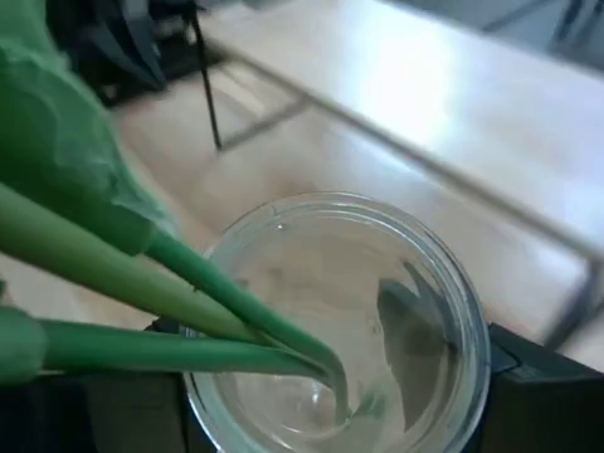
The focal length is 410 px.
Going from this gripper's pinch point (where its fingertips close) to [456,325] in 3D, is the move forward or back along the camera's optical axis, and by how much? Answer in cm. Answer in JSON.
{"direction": "back", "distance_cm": 3.3}

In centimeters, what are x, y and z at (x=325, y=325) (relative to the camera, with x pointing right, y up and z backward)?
(0.6, -2.4, -10.2)

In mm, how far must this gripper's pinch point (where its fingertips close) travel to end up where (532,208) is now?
195

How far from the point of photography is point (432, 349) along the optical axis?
0.079m

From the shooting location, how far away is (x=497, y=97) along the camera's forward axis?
34.1 centimetres

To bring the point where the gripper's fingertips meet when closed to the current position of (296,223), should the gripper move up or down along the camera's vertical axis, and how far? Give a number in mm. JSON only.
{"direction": "up", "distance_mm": 18}

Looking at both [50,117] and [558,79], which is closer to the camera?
[50,117]

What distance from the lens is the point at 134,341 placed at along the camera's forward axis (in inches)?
2.32

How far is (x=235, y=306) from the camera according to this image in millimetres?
71

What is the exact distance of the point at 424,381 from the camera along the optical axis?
0.269 ft

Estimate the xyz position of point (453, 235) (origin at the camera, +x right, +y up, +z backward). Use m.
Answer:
(0.157, -0.010, -0.433)

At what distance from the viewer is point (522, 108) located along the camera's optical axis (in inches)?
12.94

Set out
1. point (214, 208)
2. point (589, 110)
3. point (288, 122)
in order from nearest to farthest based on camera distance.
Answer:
1. point (589, 110)
2. point (214, 208)
3. point (288, 122)

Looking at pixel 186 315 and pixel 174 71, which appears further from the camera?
pixel 174 71

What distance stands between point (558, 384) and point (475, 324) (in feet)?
0.083

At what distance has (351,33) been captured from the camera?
40.8cm

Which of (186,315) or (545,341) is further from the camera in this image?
(545,341)

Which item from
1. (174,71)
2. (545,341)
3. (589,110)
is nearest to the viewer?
(589,110)

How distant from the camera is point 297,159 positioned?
49.9 centimetres

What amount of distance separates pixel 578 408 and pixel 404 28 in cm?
43.9

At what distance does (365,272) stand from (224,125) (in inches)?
18.94

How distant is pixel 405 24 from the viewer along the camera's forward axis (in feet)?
1.393

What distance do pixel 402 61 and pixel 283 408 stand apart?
13.99 inches

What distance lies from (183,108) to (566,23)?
237.0 centimetres

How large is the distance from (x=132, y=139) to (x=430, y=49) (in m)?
0.367

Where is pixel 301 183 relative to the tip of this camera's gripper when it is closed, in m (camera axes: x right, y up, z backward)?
(-0.006, 0.068, -0.362)

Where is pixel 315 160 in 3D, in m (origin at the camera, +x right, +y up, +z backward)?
(0.015, 0.080, -0.498)
